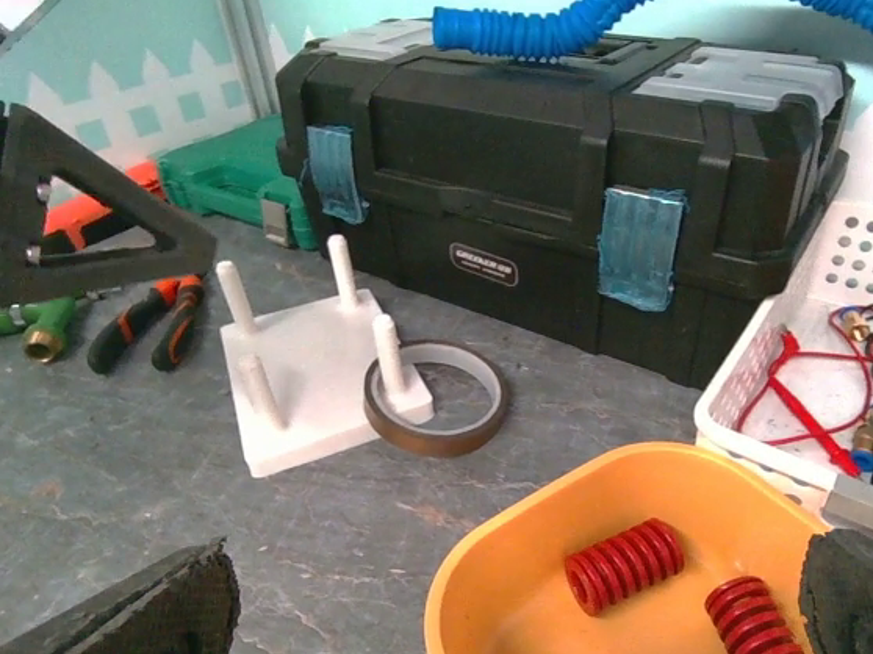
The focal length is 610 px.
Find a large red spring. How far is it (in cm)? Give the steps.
Position in the image: (634, 559)
Edge pixels: (573, 590), (677, 538)
Span in the image = √((677 - 573)² + (590 - 538)²) = 116 px
Real span ≈ 5.6 cm
Distance = focal length × real span / span in the image = 610 × 5.6 / 116 = 29.4 cm
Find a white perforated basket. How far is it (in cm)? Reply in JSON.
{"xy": [856, 262], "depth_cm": 45.8}
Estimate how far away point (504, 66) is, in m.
0.405
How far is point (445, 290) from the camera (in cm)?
49.9
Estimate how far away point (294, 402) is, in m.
0.399
